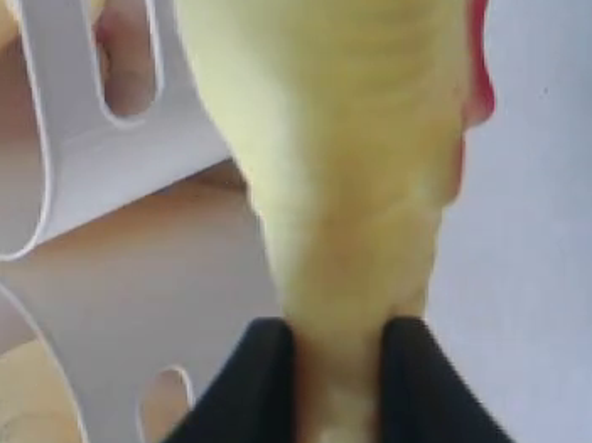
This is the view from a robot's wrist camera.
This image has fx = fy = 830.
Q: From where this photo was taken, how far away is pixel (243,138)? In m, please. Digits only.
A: 0.107
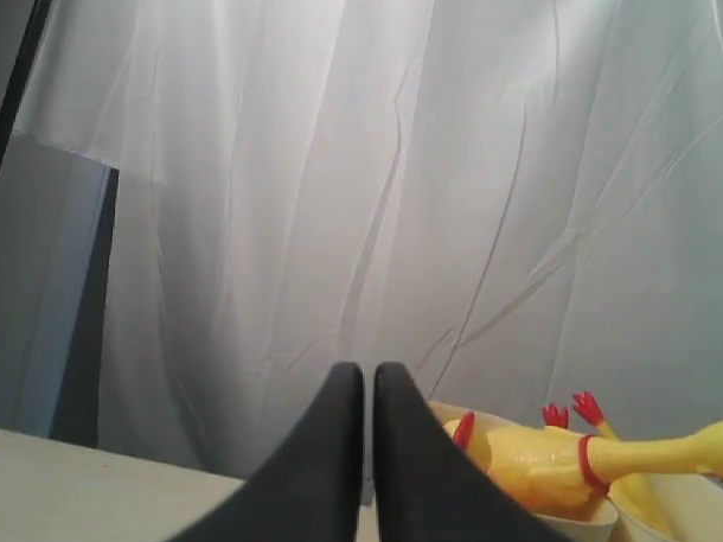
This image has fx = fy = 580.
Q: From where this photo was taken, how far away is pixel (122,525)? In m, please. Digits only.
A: 0.561
